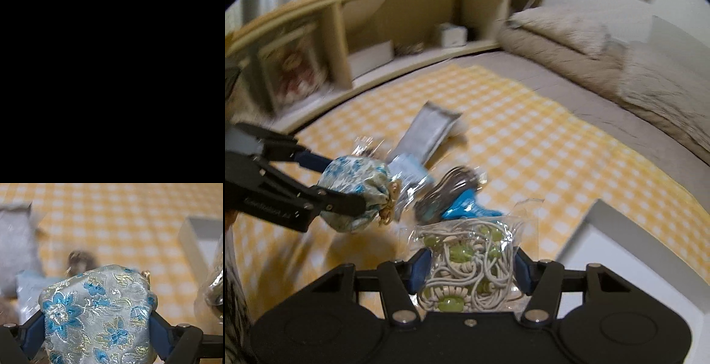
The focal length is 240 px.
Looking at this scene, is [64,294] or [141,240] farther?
[141,240]

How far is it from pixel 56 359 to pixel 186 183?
0.583 m

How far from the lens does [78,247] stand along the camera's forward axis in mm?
364

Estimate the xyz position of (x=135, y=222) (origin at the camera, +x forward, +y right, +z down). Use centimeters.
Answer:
(43.6, 4.6, -9.6)

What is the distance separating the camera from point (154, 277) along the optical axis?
1.160 ft

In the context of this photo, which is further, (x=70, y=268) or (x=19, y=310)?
(x=70, y=268)

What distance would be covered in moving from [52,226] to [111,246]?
0.105m

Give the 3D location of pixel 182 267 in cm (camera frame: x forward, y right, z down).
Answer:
(37.8, 11.7, -0.9)

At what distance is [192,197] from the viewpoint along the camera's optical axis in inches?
21.05

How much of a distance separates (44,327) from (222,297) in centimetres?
14.9

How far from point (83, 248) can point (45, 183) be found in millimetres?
202

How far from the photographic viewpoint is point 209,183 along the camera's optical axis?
608 millimetres

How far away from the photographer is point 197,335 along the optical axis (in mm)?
94

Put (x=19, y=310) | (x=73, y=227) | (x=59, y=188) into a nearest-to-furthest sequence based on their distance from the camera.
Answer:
(x=19, y=310) < (x=73, y=227) < (x=59, y=188)

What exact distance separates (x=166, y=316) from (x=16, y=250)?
8.48 inches

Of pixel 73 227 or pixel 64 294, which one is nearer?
pixel 64 294

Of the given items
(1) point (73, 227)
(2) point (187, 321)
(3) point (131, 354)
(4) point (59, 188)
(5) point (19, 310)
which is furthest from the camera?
(4) point (59, 188)

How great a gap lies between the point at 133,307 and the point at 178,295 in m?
0.218

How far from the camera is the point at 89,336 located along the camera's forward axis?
0.130 m

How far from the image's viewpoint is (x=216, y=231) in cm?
42.1

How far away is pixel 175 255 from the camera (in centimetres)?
39.4

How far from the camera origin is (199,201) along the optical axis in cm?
53.1

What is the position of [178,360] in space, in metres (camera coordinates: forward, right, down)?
(0.076, 0.023, 0.030)
